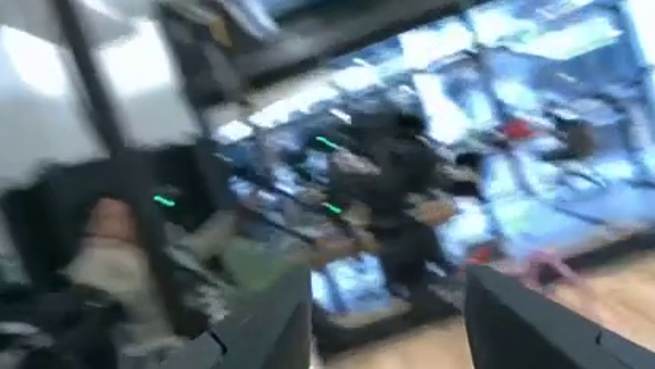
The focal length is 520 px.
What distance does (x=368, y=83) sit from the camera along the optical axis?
13.163 ft

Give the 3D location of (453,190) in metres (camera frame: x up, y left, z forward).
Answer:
(-0.007, -0.156, 0.636)

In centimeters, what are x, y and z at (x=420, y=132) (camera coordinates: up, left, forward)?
(6.4, -11.7, 65.1)

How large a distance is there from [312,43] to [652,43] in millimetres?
2440

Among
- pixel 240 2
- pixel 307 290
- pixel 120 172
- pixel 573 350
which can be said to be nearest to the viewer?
pixel 573 350

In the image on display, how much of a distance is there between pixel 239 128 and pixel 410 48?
1455 millimetres

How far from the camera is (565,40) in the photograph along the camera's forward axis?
3.744m

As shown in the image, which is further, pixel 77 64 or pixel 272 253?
pixel 77 64

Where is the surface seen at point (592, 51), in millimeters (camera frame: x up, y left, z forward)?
(961, -1917, 3708)

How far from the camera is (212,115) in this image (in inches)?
163.65

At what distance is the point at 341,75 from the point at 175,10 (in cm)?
137.7

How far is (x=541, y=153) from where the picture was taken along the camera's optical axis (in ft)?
12.478

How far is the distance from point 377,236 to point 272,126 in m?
3.466

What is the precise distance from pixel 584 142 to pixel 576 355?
412.8 cm

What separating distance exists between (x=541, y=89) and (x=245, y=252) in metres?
3.599

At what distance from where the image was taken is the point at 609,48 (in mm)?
3684

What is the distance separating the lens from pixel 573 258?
769 millimetres

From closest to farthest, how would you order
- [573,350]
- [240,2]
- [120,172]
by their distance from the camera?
[573,350] < [120,172] < [240,2]

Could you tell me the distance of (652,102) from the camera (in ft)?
11.888

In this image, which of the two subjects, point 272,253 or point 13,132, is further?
point 13,132

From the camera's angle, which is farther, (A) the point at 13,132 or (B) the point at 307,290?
(A) the point at 13,132

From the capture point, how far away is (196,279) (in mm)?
809

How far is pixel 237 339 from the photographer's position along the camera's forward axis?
0.071 m
